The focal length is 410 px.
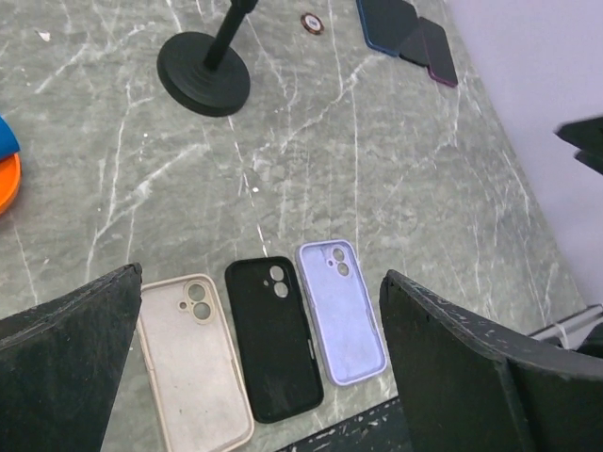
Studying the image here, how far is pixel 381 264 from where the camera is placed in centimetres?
51.0

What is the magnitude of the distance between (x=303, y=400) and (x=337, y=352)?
0.208 ft

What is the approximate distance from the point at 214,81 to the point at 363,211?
23.9 cm

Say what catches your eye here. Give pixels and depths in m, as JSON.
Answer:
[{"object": "lilac case", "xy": [341, 311], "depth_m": 0.447}, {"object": "black case", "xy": [273, 338], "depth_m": 0.392}, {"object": "stand", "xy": [203, 85], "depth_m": 0.443}, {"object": "beige case", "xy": [192, 363], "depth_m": 0.347}]

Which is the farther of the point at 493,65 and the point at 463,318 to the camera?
the point at 493,65

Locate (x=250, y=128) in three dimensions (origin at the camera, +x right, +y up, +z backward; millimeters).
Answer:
(-61, 115, -478)

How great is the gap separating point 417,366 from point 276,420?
0.949 ft

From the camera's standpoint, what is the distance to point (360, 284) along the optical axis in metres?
0.475

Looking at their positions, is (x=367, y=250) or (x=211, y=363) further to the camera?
(x=367, y=250)

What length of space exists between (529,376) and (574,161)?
2.743 ft

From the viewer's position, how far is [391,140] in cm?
61.2

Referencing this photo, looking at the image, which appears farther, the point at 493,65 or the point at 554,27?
the point at 493,65

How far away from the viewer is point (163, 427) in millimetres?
316

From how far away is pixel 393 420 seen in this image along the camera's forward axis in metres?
0.435

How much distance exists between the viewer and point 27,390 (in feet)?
0.255

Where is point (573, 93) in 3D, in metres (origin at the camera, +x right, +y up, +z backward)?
(0.479, 0.234, -0.744)

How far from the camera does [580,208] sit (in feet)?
2.477

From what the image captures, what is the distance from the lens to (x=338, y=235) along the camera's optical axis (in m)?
0.489
